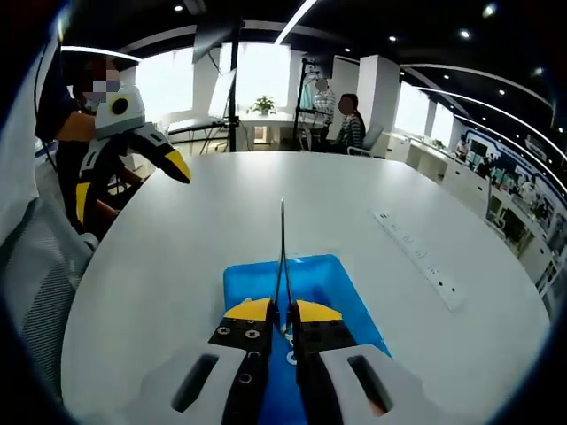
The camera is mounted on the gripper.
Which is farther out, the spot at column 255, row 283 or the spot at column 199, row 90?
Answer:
the spot at column 199, row 90
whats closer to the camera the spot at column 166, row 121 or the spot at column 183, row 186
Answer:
the spot at column 183, row 186
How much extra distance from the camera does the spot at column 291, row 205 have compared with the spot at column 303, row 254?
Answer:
111 mm
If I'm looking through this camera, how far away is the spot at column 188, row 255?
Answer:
246 mm
